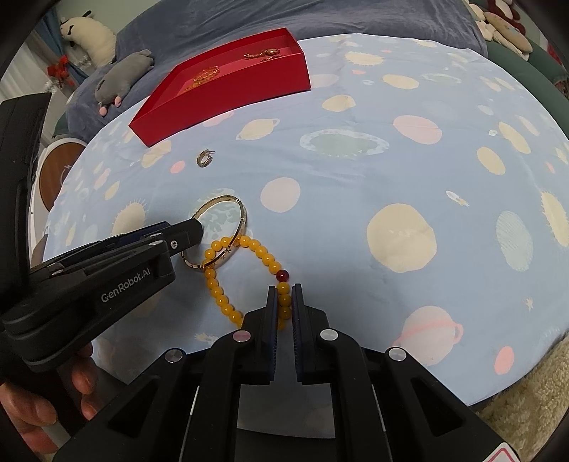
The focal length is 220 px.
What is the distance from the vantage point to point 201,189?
0.179 metres

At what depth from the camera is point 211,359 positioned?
6.1cm

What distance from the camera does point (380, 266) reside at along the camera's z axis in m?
0.119

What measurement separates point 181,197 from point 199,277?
0.271 feet

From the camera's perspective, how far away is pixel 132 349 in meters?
0.131

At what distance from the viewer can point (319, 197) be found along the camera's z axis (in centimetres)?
14.7

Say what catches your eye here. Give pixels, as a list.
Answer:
- yellow bead bracelet (227, 305)

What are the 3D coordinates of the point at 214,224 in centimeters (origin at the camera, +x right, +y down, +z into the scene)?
(-5.4, -1.1, 15.9)

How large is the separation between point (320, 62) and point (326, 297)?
327 mm

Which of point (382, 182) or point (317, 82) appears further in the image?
point (317, 82)

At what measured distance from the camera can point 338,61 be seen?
0.239 meters

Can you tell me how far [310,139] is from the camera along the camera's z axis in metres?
0.173

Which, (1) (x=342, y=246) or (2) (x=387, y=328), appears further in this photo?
(1) (x=342, y=246)

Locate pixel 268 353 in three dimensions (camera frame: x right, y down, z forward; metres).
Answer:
(-0.006, 0.040, 0.070)

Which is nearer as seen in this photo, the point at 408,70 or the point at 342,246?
the point at 342,246

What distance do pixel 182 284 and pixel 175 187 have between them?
102mm

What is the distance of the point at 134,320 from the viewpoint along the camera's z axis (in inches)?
5.61

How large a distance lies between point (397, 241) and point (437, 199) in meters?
0.048
